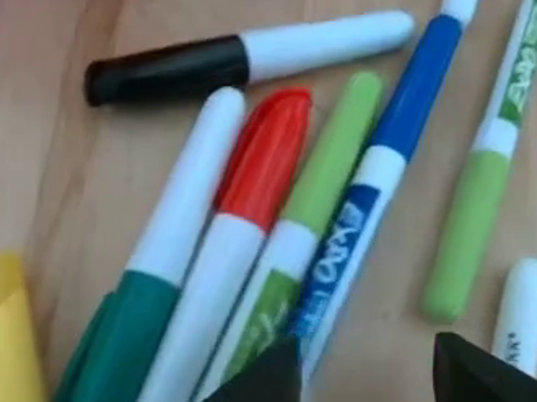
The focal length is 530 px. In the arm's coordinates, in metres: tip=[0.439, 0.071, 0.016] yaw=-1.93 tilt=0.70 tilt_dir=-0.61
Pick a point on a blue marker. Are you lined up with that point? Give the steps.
Blue marker: pixel (318, 327)
Spot straight below the gripper: (338, 364)
Error right in the picture ≈ -0.006 m
Error up in the picture ≈ 0.007 m
Picture right, in the arm's axes = (cos(yaw), sin(yaw)) = (cos(-1.93), sin(-1.93)) = (-0.352, -0.936)
Picture up, in the arm's axes = (-sin(yaw), cos(yaw)) = (0.936, -0.352)
Move = error right * picture right + error up * picture up = -0.006 * (-0.352, -0.936) + 0.007 * (0.936, -0.352) = (0.009, 0.003) m
New position = tip + move = (0.439, 0.071) + (0.009, 0.003) = (0.448, 0.074) m
Length of the move = sqrt(0.009^2 + 0.003^2) = 0.009 m
Lined up (within 0.02 m)? 0.009 < 0.02, so yes
